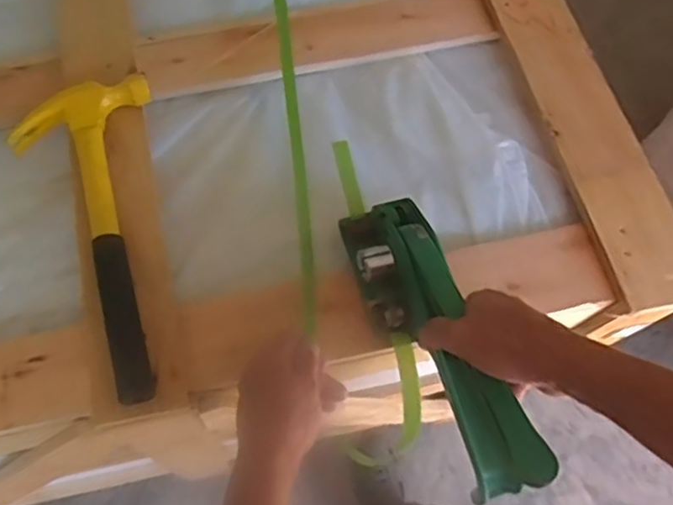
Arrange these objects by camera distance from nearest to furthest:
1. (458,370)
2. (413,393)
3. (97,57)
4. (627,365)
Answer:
(627,365)
(458,370)
(413,393)
(97,57)

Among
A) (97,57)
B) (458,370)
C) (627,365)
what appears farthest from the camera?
(97,57)

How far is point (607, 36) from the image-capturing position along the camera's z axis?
2.20 metres

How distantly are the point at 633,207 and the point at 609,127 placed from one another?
93 mm

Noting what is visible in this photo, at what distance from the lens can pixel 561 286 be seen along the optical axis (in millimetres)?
635

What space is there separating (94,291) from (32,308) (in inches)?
3.07

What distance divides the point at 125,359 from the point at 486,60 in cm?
51.1

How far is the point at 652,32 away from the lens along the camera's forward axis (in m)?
2.13

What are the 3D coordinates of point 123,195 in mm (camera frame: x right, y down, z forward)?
(-203, -54, 597)

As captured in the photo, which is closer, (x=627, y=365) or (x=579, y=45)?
(x=627, y=365)

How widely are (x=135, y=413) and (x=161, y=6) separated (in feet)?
1.54

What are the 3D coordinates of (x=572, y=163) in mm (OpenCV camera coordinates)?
(233, -90, 683)

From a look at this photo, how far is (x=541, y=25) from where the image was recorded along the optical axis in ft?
2.45

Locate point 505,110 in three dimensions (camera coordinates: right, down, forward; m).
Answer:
(0.180, -0.155, 0.727)

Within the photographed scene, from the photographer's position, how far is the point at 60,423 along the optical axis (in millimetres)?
543

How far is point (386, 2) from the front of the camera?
0.76 meters

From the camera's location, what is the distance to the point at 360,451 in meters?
1.09

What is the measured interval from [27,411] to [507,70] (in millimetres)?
608

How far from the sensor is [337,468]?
1290 mm

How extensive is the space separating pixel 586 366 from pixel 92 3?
617mm

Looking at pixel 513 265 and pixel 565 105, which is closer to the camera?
pixel 513 265

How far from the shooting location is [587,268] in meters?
0.64

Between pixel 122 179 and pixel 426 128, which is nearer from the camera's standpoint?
pixel 122 179
